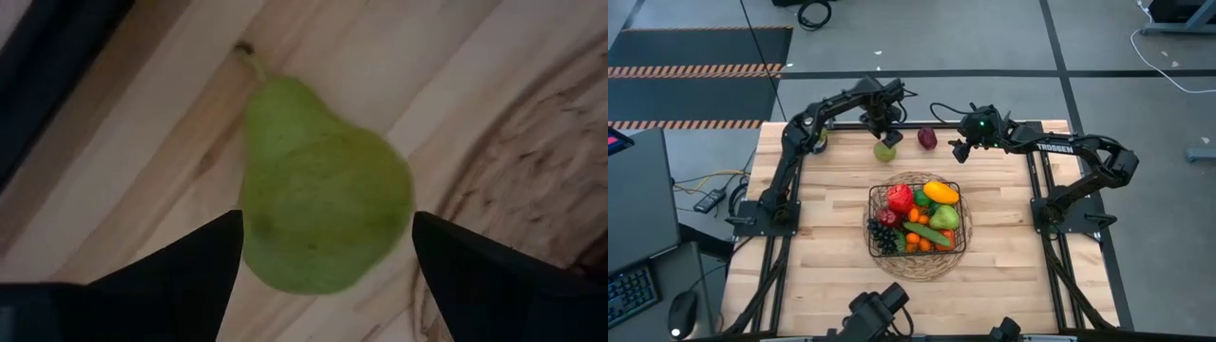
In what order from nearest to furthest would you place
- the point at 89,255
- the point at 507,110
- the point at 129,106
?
the point at 129,106
the point at 89,255
the point at 507,110

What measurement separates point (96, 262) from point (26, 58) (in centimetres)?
10.6

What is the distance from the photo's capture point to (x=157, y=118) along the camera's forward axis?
145mm

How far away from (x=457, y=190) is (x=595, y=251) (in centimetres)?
14.0

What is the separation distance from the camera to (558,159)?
194mm

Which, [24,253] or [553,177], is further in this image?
[553,177]

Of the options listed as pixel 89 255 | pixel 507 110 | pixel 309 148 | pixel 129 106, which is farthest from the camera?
pixel 507 110

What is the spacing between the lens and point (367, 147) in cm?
11.7

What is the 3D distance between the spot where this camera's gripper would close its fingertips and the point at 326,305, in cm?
12.8

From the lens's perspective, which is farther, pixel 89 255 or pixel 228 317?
pixel 228 317

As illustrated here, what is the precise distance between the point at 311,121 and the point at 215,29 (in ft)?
0.205

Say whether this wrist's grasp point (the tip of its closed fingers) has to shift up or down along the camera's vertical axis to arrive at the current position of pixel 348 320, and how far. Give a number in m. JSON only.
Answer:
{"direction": "down", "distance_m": 0.089}

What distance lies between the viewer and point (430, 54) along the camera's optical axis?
0.163m

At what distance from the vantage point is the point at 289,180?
111 millimetres

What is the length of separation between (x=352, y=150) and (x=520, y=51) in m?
0.136

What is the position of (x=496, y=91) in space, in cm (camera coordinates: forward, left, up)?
(18.0, -11.2, 4.8)

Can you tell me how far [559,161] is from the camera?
196 millimetres

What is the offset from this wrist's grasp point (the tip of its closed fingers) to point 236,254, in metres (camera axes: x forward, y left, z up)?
(-0.013, 0.032, -0.006)

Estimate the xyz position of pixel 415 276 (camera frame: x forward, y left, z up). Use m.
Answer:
(0.222, -0.079, -0.074)

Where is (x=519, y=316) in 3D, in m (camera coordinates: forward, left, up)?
(0.062, -0.044, -0.029)

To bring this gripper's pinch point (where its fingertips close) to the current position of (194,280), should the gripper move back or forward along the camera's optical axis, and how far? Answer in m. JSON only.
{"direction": "back", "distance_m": 0.041}

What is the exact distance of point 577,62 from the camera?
0.578 feet

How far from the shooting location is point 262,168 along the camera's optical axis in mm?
123

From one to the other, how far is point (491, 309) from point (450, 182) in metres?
0.138

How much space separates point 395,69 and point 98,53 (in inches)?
5.47

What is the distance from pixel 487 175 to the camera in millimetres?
189

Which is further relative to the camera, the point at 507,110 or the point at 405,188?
the point at 507,110
